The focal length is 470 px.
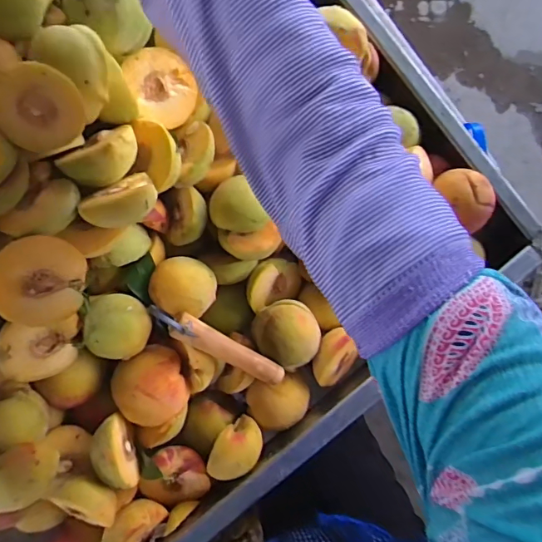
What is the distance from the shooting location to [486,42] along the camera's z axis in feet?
3.542

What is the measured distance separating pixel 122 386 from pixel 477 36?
3.646 ft

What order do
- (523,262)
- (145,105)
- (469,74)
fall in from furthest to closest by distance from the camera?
(469,74)
(523,262)
(145,105)

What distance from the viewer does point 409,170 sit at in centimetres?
23.1

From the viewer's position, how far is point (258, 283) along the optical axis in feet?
1.521

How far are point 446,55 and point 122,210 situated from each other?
0.966 meters

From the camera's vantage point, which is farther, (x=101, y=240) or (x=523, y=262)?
(x=523, y=262)

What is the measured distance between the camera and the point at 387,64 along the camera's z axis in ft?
1.692

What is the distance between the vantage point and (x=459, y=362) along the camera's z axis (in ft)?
0.651

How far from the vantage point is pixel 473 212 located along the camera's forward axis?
480 millimetres

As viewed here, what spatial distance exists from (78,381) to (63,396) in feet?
0.054

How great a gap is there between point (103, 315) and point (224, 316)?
0.402ft

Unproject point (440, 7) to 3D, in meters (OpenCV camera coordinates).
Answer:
(0.389, -0.602, 1.068)

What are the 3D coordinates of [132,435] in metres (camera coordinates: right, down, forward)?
(-0.127, 0.150, 0.427)

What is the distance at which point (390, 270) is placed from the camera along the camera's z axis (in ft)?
0.692

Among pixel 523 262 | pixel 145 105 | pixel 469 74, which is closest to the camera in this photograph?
pixel 145 105

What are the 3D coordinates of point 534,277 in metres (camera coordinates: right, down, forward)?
(0.561, 0.013, 0.995)

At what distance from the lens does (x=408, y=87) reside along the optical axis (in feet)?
1.667

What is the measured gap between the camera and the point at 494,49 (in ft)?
3.507

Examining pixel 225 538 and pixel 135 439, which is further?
pixel 225 538

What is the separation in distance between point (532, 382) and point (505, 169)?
3.503ft

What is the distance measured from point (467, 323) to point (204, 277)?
0.268 meters

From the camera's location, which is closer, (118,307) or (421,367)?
(421,367)
